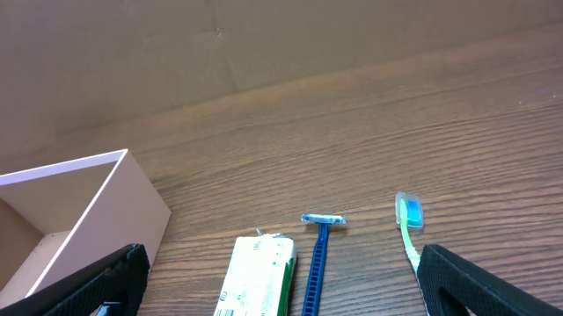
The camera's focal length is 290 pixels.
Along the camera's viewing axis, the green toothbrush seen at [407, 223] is 26.7 cm out.
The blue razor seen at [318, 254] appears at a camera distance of 26.0 cm.
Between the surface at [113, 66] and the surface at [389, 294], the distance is 62.2 cm.
